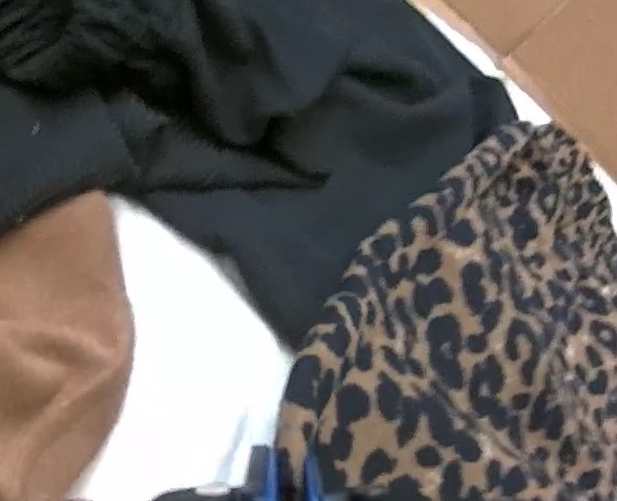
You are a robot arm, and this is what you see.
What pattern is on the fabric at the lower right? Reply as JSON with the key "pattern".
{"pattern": "leopard print"}
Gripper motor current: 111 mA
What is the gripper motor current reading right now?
The gripper motor current reads 111 mA.
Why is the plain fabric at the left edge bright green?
It isn't green; the plain fabric at the left edge is brown.
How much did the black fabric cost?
Can't tell from the photo.
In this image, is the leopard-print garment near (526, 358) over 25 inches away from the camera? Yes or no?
No.
